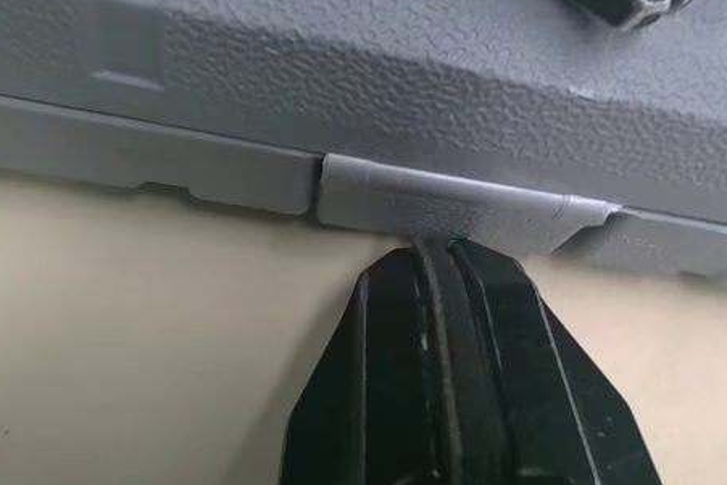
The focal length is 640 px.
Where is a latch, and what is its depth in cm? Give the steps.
Location: (447, 208)
Edges: (318, 187), (578, 232)
Size in pixels = sqrt((578 - 318)^2 + (232 - 187)^2) = 264 px
Physical size ≈ 3.6 cm
Distance = focal length * physical size / size in pixels = 640 * 3.6 / 264 = 8.7 cm
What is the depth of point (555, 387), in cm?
6.3
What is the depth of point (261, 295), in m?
0.097
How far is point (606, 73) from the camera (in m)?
0.071
